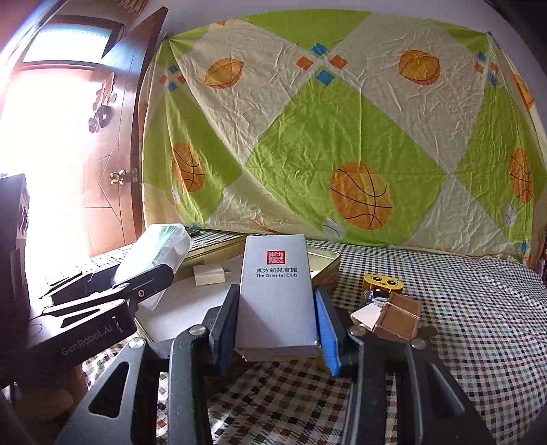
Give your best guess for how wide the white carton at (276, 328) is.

Maybe 38 millimeters.

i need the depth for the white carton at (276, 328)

94 millimeters from the camera.

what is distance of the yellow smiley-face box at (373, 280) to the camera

I'd say 273 millimeters.

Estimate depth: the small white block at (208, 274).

303 millimeters, roughly.

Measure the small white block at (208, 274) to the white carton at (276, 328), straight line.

The distance is about 234 millimeters.

